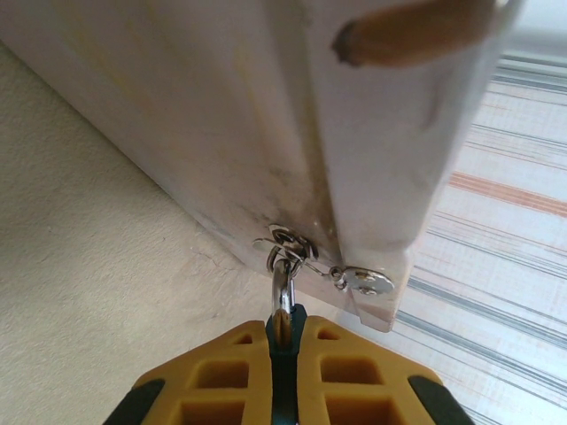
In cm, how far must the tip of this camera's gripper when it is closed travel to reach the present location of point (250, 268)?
12.4

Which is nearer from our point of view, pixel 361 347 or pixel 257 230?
pixel 361 347

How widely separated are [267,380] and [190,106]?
1.99 inches

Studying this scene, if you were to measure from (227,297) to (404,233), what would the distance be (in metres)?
0.16

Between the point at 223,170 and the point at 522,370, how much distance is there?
754mm

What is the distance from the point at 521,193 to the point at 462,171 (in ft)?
0.36

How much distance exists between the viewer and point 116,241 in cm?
11.4

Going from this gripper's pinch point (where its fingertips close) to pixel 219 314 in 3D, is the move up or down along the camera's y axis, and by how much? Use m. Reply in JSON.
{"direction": "down", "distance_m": 0.026}

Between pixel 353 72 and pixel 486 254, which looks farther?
pixel 486 254

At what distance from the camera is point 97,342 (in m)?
0.12

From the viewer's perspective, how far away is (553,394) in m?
0.59

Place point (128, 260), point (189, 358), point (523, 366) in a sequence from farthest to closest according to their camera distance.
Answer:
point (523, 366), point (128, 260), point (189, 358)

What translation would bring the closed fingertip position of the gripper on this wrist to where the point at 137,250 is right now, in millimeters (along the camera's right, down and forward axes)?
(-52, -20, 31)

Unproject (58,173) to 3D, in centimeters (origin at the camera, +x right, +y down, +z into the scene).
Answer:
(-5.8, -1.0, 9.0)

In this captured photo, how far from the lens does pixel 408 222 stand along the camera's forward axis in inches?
2.30

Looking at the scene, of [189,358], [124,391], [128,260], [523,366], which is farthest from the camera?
[523,366]

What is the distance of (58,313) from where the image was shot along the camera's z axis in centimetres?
10.3

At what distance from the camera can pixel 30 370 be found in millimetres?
101

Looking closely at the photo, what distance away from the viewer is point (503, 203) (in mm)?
657

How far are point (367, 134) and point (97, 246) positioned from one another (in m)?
0.10

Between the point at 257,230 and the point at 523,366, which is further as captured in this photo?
the point at 523,366

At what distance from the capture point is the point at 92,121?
8.8 centimetres

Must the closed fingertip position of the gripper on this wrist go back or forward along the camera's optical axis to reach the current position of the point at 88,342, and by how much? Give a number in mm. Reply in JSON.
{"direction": "forward", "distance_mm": 24}

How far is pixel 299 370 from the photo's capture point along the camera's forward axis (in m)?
0.07

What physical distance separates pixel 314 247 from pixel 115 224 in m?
0.07

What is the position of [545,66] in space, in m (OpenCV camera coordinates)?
(0.515, -0.278, 0.663)

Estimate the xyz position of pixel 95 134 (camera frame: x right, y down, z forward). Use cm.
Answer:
(-5.1, -2.1, 9.5)
